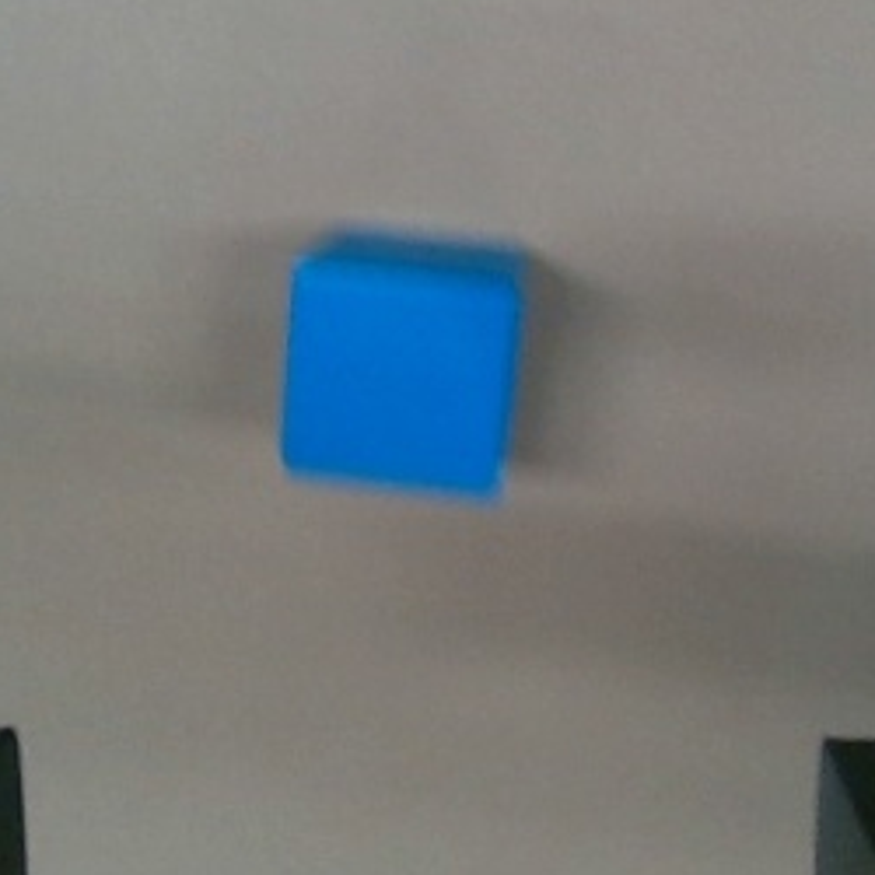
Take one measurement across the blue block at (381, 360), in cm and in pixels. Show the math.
True size ≈ 5.3 cm
Opposite edges: (283, 350), (516, 376)
Size in the image = √((516 - 283)² + (376 - 350)²) = 234 px
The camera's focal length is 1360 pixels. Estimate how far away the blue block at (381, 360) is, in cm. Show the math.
Depth = focal length × true size / size in the image = 1360 × 5.3 / 234 = 30.8 cm
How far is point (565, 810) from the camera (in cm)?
37.5
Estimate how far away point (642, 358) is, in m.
0.348
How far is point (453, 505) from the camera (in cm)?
35.8
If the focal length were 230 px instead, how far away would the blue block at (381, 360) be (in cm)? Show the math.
Depth = focal length × true size / size in the image = 230 × 5.3 / 234 = 5.2 cm
